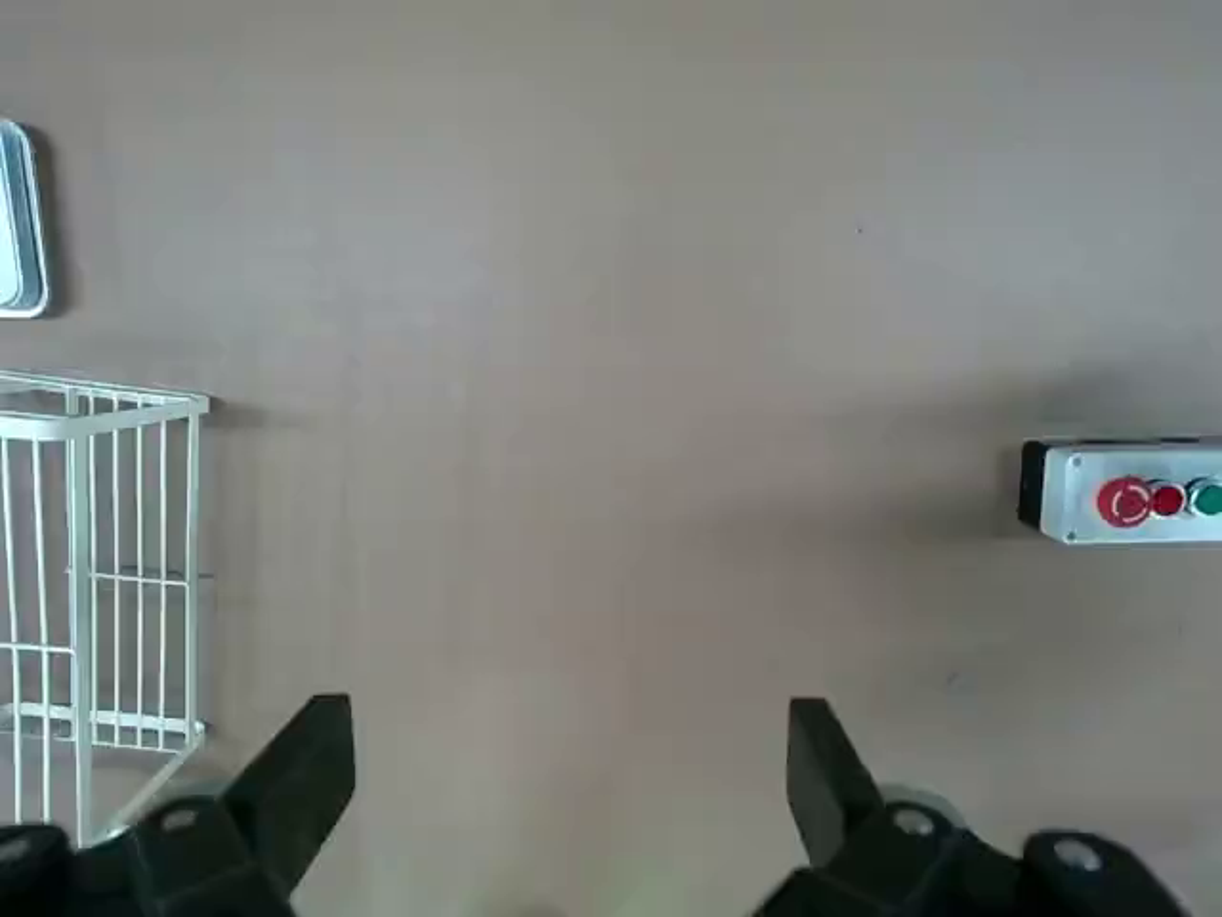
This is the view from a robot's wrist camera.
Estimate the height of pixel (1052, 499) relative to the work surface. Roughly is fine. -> 49 mm
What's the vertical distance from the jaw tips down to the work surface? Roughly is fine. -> 467 mm
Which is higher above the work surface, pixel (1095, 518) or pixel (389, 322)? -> Pixel (1095, 518)
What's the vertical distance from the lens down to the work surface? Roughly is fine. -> 611 mm
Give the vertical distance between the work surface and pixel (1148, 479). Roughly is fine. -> 74 mm
